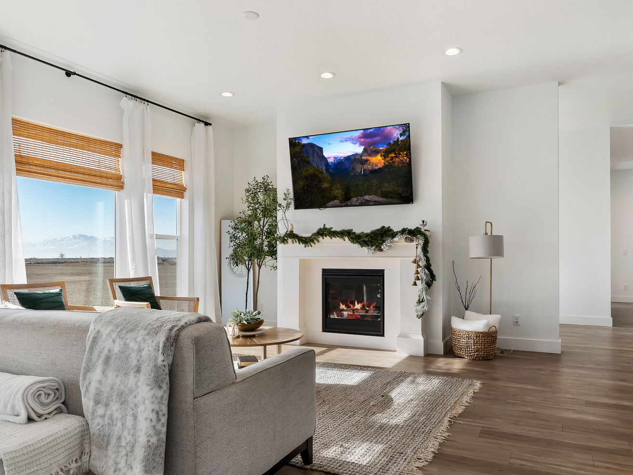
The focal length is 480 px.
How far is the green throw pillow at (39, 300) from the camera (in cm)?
356.6
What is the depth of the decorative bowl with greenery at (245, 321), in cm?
375.4
